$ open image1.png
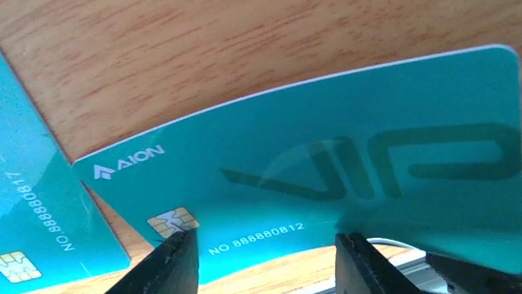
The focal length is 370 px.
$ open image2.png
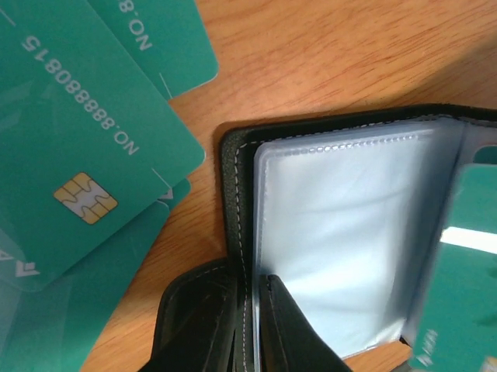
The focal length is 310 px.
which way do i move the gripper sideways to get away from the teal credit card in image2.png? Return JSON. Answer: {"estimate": "right"}
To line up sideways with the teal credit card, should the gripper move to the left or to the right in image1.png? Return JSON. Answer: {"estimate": "right"}
